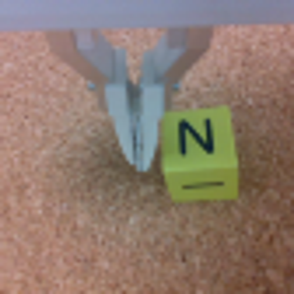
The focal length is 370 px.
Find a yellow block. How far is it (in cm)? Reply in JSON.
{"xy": [201, 162], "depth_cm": 16.9}
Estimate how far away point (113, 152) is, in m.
0.221
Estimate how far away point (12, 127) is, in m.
0.246
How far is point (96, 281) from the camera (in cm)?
18.4
